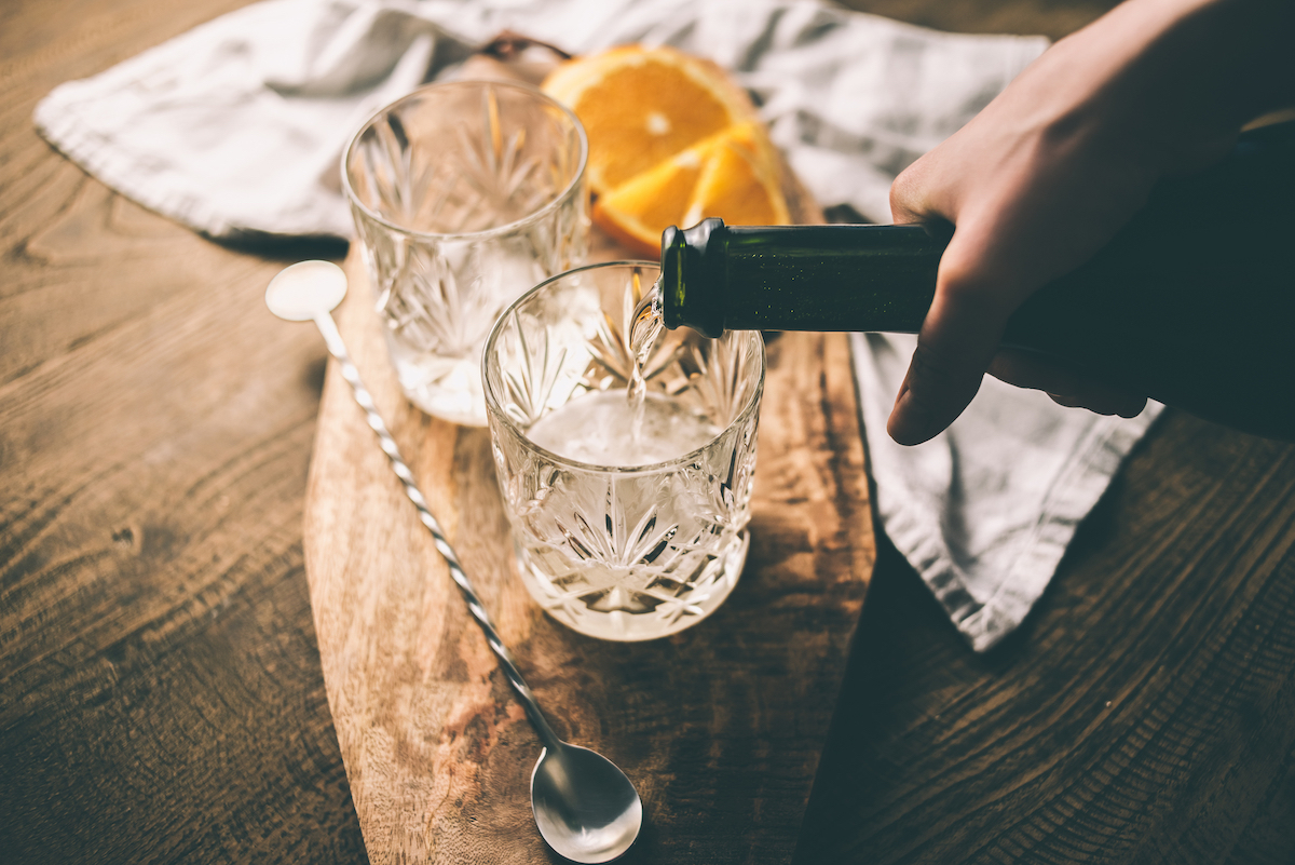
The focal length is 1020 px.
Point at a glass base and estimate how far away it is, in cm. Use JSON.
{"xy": [634, 593], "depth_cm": 32.9}
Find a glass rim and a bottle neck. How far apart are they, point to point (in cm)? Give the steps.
Glass rim: at (594, 467), depth ~ 28.7 cm
Bottle neck: at (799, 278), depth ~ 28.3 cm
Difference across the image ~ 7.8 cm
Depth difference = 28.7 - 28.3 = 0.4 cm
Straight-line distance = sqrt(difference across the image**2 + depth difference**2) = sqrt(7.8**2 + 0.4**2) = 7.8 cm
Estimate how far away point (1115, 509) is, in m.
0.380
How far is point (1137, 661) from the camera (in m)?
0.338
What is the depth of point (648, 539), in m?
0.313
